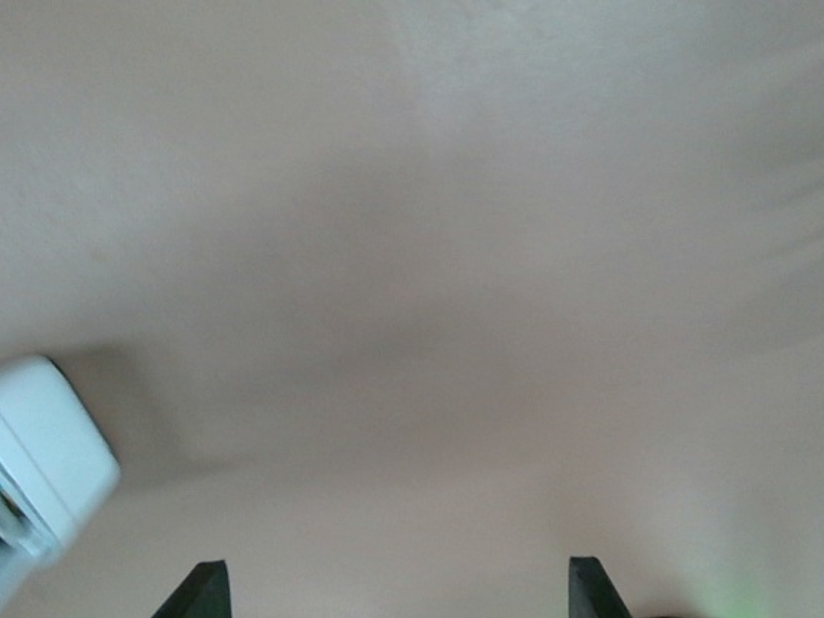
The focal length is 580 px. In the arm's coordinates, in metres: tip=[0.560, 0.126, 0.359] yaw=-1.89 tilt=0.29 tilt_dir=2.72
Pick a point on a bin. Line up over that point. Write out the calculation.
Bin: pixel (25, 461)
Where the gripper would land: (432, 262)
Error right in the image ≈ -0.331 m
Error up in the image ≈ -0.138 m
Image right, in the arm's axes = (cos(yaw), sin(yaw)) = (cos(-1.89), sin(-1.89)) = (-0.314, -0.949)
Image up, in the arm's axes = (-sin(yaw), cos(yaw)) = (0.949, -0.314)
Move = error right · image right + error up · image up = -0.331 · (-0.314, -0.949) + (-0.138) · (0.949, -0.314) = (-0.027, 0.357) m
New position = tip + move = (0.560, 0.126) + (-0.027, 0.357) = (0.533, 0.483) m
Length of the move = √((-0.027)² + 0.357²) = 0.358 m
Lined up before moving (within 0.02 m)? 0.358 ≥ 0.02, so no
